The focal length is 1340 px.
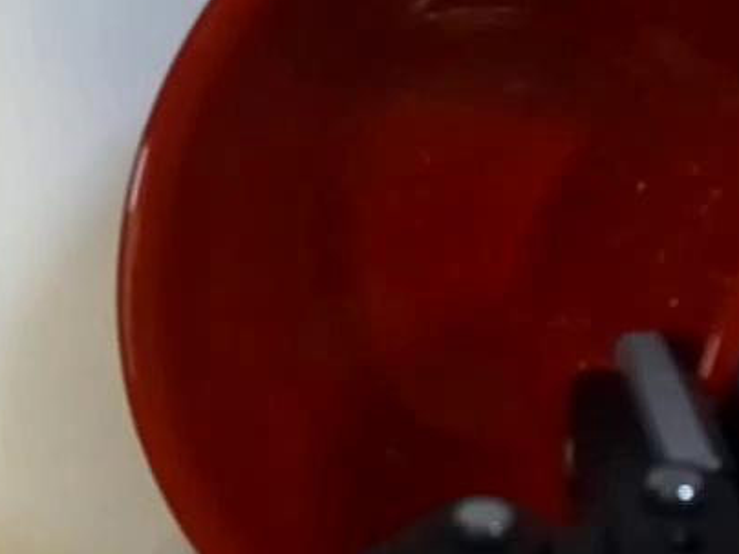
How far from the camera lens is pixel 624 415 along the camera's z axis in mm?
151

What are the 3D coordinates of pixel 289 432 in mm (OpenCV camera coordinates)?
(-14, 27, 238)

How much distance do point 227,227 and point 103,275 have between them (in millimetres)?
59

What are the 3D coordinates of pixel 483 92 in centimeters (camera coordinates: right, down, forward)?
(2.2, -3.5, 25.6)

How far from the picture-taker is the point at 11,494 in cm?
28.4

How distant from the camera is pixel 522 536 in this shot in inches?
4.63

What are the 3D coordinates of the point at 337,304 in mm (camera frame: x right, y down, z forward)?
(-6, 5, 260)

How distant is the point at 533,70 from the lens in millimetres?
254

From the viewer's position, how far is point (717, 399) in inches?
6.13

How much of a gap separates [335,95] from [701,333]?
4.29 inches

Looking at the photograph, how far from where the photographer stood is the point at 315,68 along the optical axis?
241 mm

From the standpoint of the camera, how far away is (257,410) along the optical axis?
0.760 feet

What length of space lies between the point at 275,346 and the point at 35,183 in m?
0.068

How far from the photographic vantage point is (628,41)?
9.68 inches

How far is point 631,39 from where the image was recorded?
0.803ft

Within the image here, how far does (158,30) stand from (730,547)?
0.620ft

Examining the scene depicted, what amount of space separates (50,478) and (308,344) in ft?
0.230
